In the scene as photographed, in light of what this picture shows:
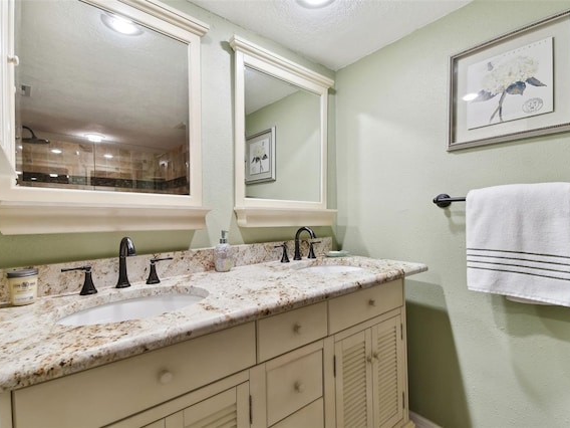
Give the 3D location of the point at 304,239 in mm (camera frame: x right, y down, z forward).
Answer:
(117, 159, 1741)

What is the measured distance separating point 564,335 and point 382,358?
69cm

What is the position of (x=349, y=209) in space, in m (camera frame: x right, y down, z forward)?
(0.43, -0.03, 1.88)

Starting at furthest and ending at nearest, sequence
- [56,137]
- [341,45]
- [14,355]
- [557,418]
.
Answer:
[341,45]
[557,418]
[56,137]
[14,355]

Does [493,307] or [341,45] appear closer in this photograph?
[493,307]

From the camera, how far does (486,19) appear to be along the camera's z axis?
4.40 ft

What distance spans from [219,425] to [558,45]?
1813 millimetres

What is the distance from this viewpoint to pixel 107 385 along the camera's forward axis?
587mm

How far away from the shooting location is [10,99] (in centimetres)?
87

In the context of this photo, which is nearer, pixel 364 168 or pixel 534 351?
pixel 534 351

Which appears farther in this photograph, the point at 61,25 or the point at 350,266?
the point at 350,266

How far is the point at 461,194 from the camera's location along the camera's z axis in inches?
55.8

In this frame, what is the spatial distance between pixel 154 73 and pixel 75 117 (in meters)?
0.37

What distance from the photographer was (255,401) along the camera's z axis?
82 cm

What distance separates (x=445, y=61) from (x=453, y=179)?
606mm

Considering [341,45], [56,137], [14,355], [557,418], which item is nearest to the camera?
[14,355]

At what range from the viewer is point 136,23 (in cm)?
114

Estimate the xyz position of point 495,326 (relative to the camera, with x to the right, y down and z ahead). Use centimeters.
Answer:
(95, 50, 130)

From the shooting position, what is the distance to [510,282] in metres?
1.17

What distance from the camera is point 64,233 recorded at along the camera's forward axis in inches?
38.6

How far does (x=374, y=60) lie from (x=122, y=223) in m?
1.69

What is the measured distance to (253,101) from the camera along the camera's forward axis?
1.52 metres

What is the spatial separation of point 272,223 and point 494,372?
124 cm
